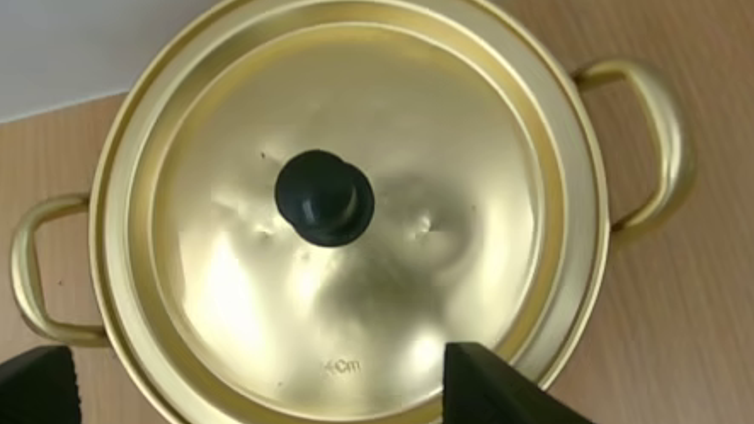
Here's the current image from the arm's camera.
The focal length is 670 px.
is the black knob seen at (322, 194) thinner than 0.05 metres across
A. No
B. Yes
B

